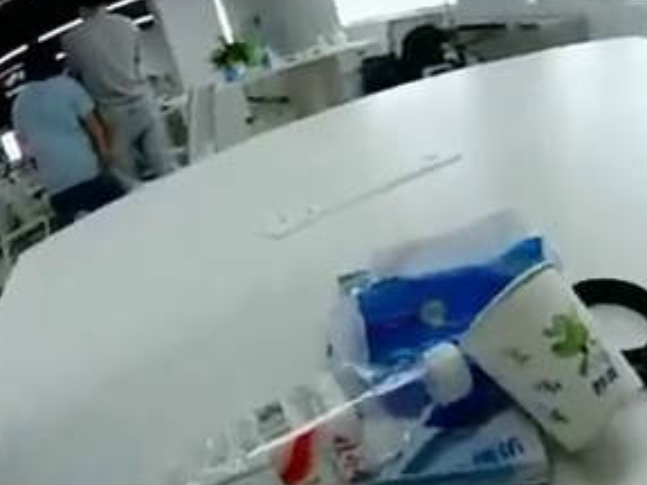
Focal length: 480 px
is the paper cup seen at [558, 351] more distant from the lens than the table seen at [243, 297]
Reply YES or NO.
NO.
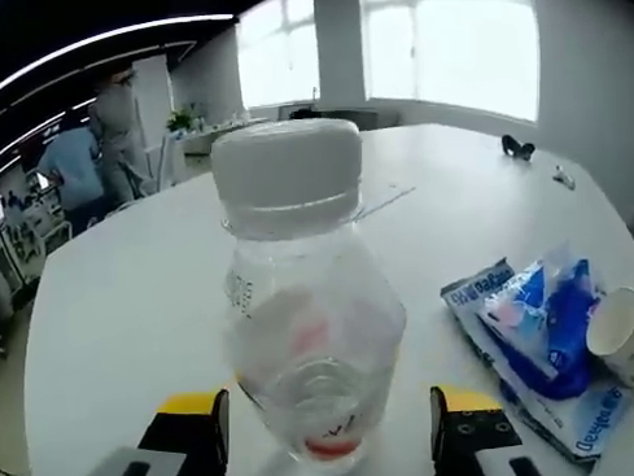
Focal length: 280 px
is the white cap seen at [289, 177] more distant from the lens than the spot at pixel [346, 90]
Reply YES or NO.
NO.
